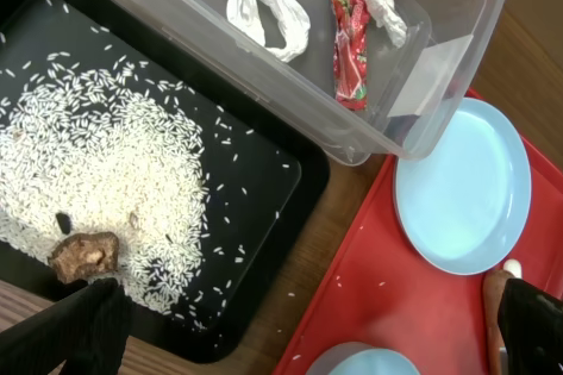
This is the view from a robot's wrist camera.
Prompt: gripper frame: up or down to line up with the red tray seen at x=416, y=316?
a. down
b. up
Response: a

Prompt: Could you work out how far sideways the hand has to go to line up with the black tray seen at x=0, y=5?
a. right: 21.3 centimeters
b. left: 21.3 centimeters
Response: b

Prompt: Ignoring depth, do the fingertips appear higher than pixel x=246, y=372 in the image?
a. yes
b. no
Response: a

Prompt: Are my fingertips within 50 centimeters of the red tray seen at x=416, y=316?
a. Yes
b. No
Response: a

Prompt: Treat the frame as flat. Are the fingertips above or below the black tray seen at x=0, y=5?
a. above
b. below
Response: b

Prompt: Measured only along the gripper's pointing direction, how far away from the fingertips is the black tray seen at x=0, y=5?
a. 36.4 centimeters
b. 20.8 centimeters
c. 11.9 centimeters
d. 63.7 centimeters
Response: b

